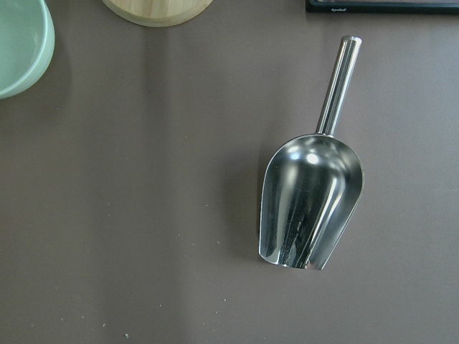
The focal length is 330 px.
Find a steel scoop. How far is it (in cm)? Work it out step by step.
Position in the image: (313, 184)
Edges: (292, 139), (363, 173)
Span in pixels = √((363 − 292)² + (173 − 139)²) = 79 px
Actual span ≈ 7.6 cm
Distance from the camera = focal length × actual span / span in pixels = 330 × 7.6 / 79 = 31.7 cm
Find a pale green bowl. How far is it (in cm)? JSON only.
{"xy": [26, 21], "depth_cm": 33.9}
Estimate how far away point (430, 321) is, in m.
0.367
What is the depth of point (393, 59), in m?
0.361
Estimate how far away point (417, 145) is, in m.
0.363
